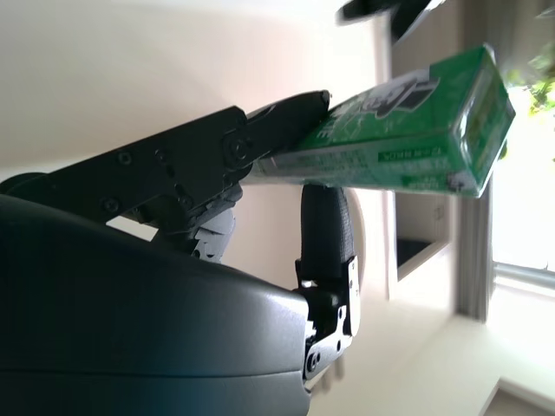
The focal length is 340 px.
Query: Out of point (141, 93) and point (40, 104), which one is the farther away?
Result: Point (141, 93).
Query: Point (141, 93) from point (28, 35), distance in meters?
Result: About 0.105m.
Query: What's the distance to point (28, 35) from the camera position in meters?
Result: About 0.309m.
